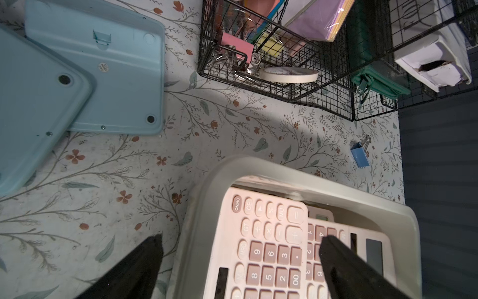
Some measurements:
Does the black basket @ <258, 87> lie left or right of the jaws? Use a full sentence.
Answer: With the gripper as reference, the black basket @ <258, 87> sits to the right.
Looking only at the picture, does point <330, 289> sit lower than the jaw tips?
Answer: Yes.
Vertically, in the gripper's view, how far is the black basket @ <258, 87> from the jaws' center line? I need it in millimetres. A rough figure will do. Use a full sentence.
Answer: Viewed through the wrist-mounted camera, the black basket @ <258, 87> is displaced vertically from the gripper's boresight by 45mm up.
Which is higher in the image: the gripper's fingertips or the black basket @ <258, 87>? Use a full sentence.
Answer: In the image, the black basket @ <258, 87> appears higher than the gripper's fingertips.
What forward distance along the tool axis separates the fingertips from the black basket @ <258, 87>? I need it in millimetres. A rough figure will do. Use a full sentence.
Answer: Measured along the approach axis, the fingertips are short of the black basket @ <258, 87> by 247mm.
